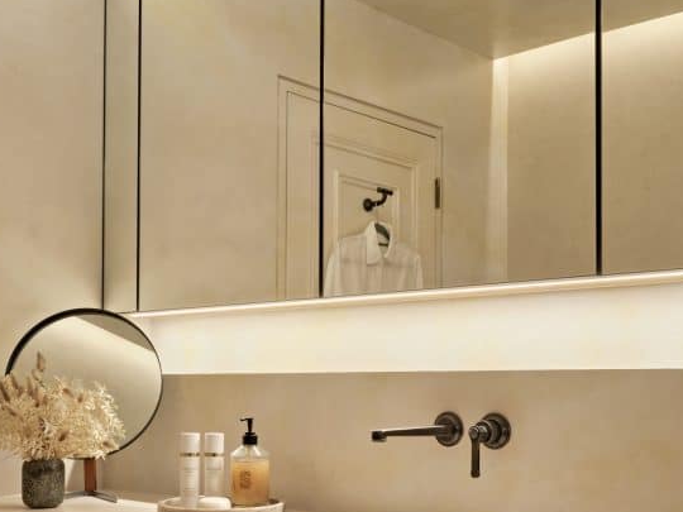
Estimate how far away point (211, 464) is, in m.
2.062
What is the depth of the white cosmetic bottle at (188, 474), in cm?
200.0
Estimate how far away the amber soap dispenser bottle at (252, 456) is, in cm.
201.0
